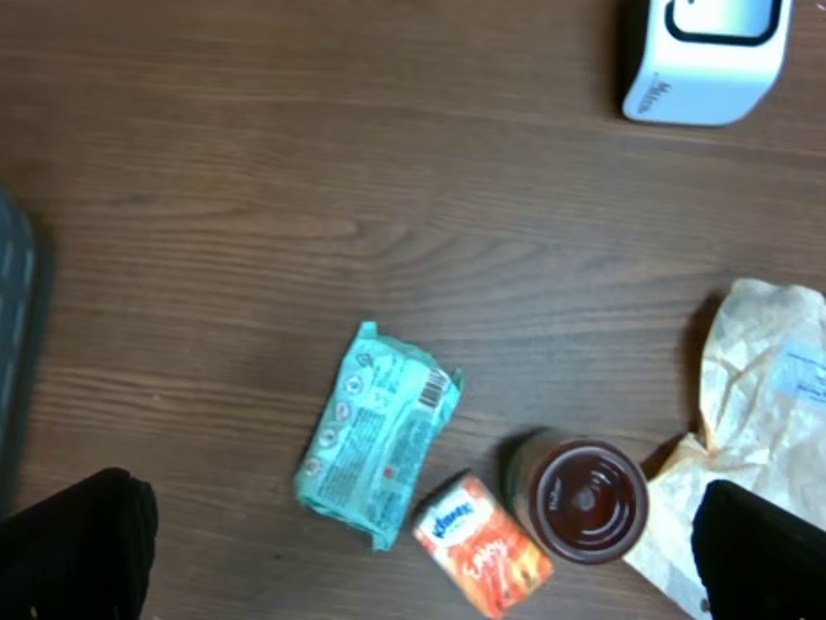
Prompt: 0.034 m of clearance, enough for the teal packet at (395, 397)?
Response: nope

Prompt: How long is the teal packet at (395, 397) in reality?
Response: Somewhere around 0.114 m.

